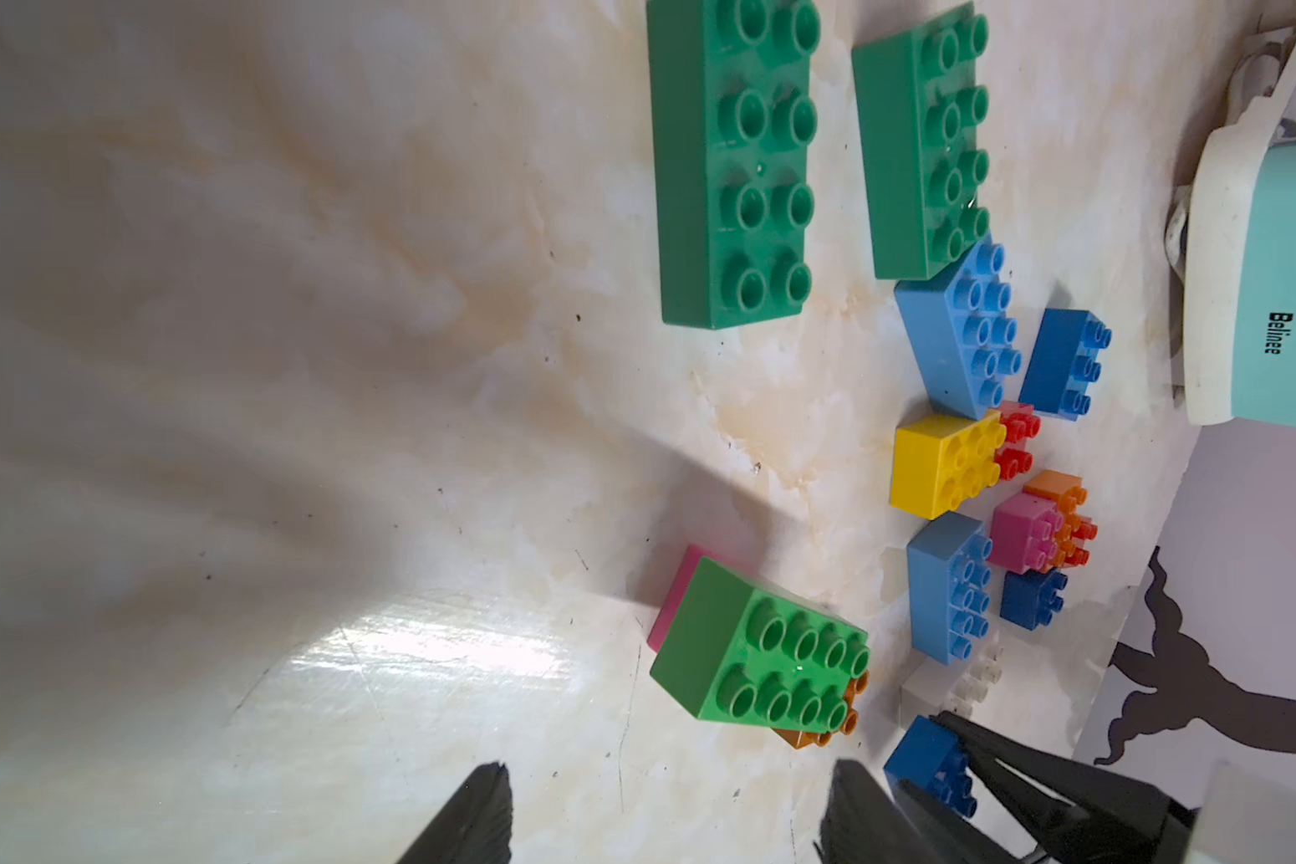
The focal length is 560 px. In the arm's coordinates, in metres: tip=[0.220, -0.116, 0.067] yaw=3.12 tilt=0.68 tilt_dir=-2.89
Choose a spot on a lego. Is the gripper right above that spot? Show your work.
Lego: at (920, 101)
Going straight down, the gripper lands at: (520, 645)
Gap right in the image ≈ 0.117 m
Gap up in the image ≈ 0.124 m
Image right, in the arm's axes = (cos(yaw), sin(yaw)) = (cos(3.12), sin(3.12)) = (-1.000, 0.022)
Image up, in the arm's axes = (-sin(yaw), cos(yaw)) = (-0.022, -1.000)
Move = gap right × image right + gap up × image up = 0.117 × (-1.000, 0.022) + 0.124 × (-0.022, -1.000) = (-0.120, -0.121) m
Target = tip + move = (0.220, -0.116) + (-0.120, -0.121) = (0.100, -0.237) m
Distance to move = √((-0.120)² + (-0.121)²) = 0.170 m
Lined up (within 0.02 m)? 0.170 ≥ 0.02, so no
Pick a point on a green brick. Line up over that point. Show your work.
Green brick: at (732, 49)
Going straight down, the gripper lands at: (520, 645)
Gap right in the image ≈ 0.043 m
Gap up in the image ≈ 0.120 m
Image right, in the arm's axes = (cos(yaw), sin(yaw)) = (cos(3.12), sin(3.12)) = (-1.000, 0.022)
Image up, in the arm's axes = (-sin(yaw), cos(yaw)) = (-0.022, -1.000)
Move = gap right × image right + gap up × image up = 0.043 × (-1.000, 0.022) + 0.120 × (-0.022, -1.000) = (-0.046, -0.119) m
Target = tip + move = (0.220, -0.116) + (-0.046, -0.119) = (0.174, -0.235) m
Distance to move = √((-0.046)² + (-0.119)²) = 0.128 m
Lined up before moving (within 0.02 m)? 0.128 ≥ 0.02, so no
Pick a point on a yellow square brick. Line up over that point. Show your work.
Yellow square brick: at (943, 471)
Going straight down, the gripper lands at: (520, 645)
Gap right in the image ≈ 0.165 m
Gap up in the image ≈ 0.017 m
Image right, in the arm's axes = (cos(yaw), sin(yaw)) = (cos(3.12), sin(3.12)) = (-1.000, 0.022)
Image up, in the arm's axes = (-sin(yaw), cos(yaw)) = (-0.022, -1.000)
Move = gap right × image right + gap up × image up = 0.165 × (-1.000, 0.022) + 0.017 × (-0.022, -1.000) = (-0.165, -0.013) m
Target = tip + move = (0.220, -0.116) + (-0.165, -0.013) = (0.055, -0.129) m
Distance to move = √((-0.165)² + (-0.013)²) = 0.166 m
Lined up before moving (within 0.02 m)? 0.166 ≥ 0.02, so no
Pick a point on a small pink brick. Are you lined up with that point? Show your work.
Small pink brick: at (1027, 519)
Going straight down, the gripper lands at: (520, 645)
Gap right in the image ≈ 0.271 m
Gap up in the image ≈ -0.028 m (measured parallel to the ground, though from here the point appears above the landing spot)
Image right, in the arm's axes = (cos(yaw), sin(yaw)) = (cos(3.12), sin(3.12)) = (-1.000, 0.022)
Image up, in the arm's axes = (-sin(yaw), cos(yaw)) = (-0.022, -1.000)
Move = gap right × image right + gap up × image up = 0.271 × (-1.000, 0.022) + (-0.028) × (-0.022, -1.000) = (-0.270, 0.034) m
Target = tip + move = (0.220, -0.116) + (-0.270, 0.034) = (-0.050, -0.082) m
Distance to move = √((-0.270)² + 0.034²) = 0.272 m
Lined up (within 0.02 m)? 0.272 ≥ 0.02, so no
